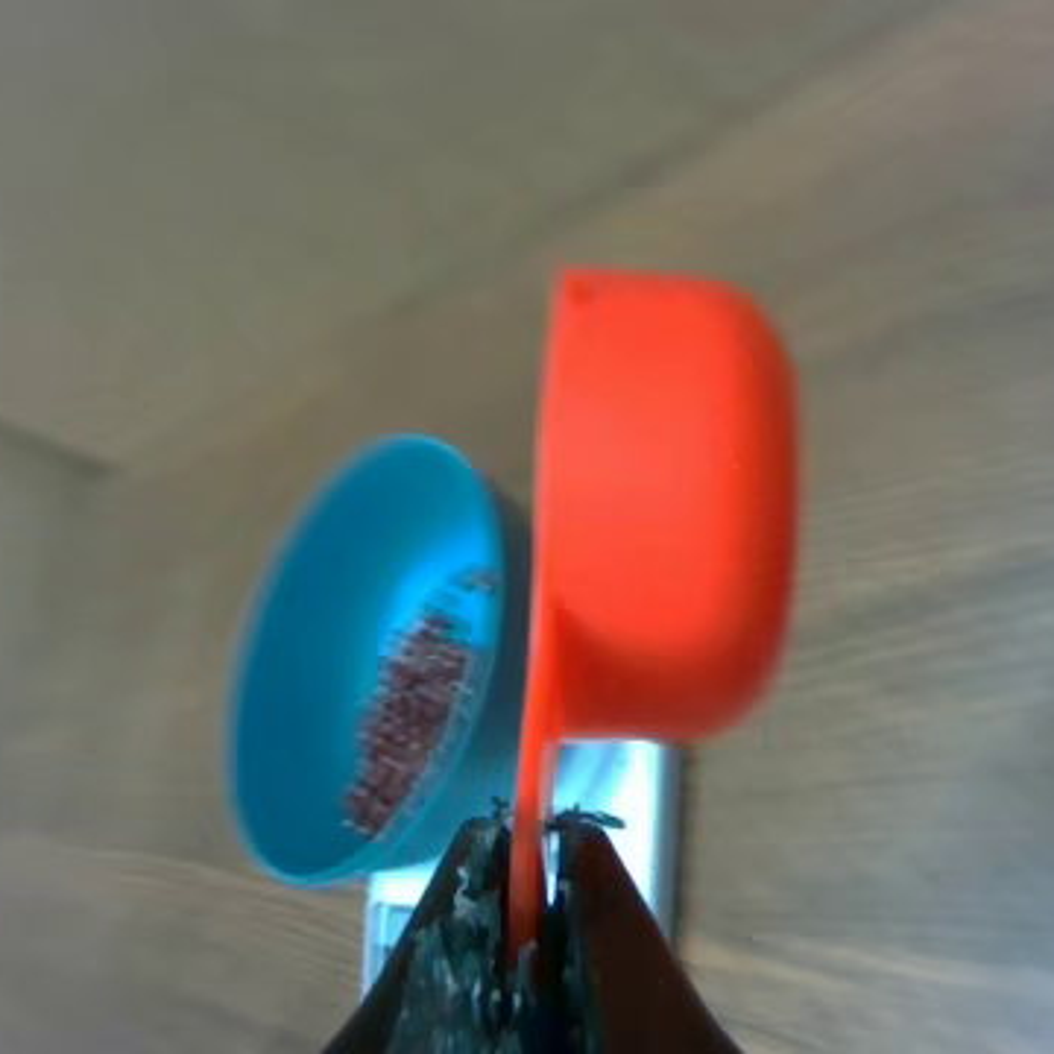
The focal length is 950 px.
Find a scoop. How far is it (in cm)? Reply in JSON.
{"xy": [666, 502], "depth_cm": 9.9}
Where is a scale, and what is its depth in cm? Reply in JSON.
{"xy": [619, 777], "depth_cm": 34.3}
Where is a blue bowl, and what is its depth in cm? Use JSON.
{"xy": [405, 522], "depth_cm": 41.6}
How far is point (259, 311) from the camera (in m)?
0.690
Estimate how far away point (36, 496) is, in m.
1.030
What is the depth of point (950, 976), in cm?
26.4
